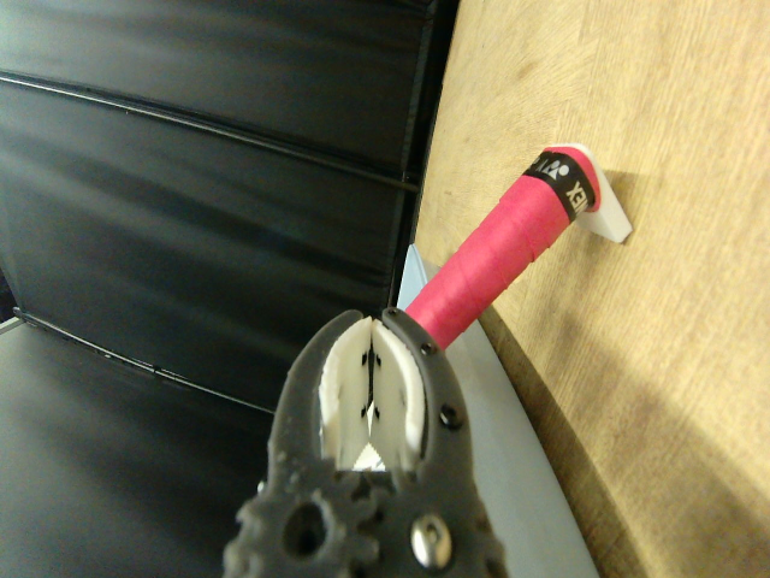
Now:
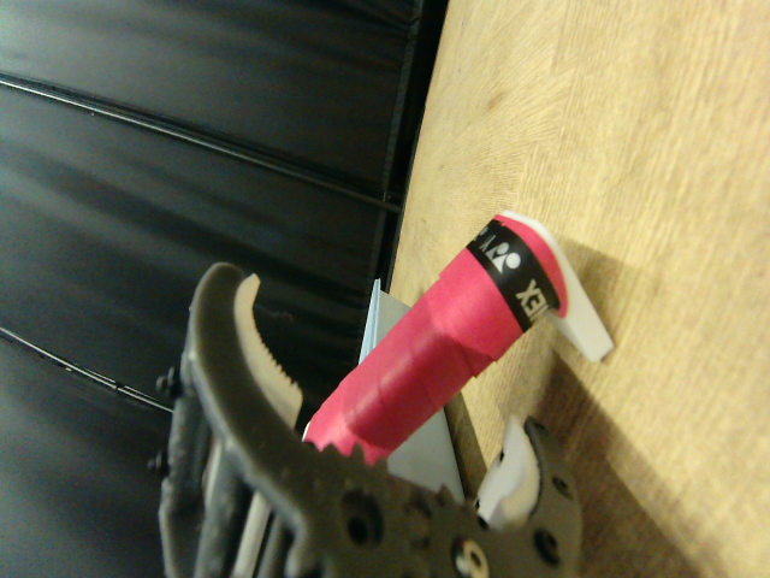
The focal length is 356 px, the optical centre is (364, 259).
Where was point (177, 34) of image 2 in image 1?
[199, 28]
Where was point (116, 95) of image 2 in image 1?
[143, 90]
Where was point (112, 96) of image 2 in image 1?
[140, 92]
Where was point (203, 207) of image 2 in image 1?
[231, 195]
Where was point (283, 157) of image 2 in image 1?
[304, 142]
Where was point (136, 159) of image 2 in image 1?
[165, 151]
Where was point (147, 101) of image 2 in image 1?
[173, 95]
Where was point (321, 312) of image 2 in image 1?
[345, 291]
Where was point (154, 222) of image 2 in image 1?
[185, 210]
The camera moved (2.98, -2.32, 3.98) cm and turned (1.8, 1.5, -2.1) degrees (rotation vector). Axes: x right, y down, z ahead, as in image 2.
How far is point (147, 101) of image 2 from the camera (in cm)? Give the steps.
Same point in image 1: (173, 95)
Lens distortion: small
With the camera's turn undone = (173, 95) rotated by (-1.8, -1.5, 2.1) degrees = (170, 99)
Disparity in x = 170 − 147 = 23 px
Pixels from centre = 170 − 364 = -194 px
Depth = (focal length × move right − pixels from centre × move ahead) / disparity = (356 × 2.98 − (-194) × 3.98) / 23 = (1060.88 − (-772.12)) / 23 = 1833 / 23 = 79.7 cm
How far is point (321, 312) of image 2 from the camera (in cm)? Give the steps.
Same point in image 1: (345, 291)
Lens distortion: small
With the camera's turn undone = (345, 291) rotated by (-1.8, -1.5, 2.1) degrees = (334, 301)
Disparity in x = 334 − 321 = 13 px
Pixels from centre = 334 − 364 = -30 px
Depth = (focal length × move right − pixels from centre × move ahead) / disparity = (356 × 2.98 − (-30) × 3.98) / 13 = (1060.88 − (-119.4)) / 13 = 1180.28 / 13 = 90.8 cm
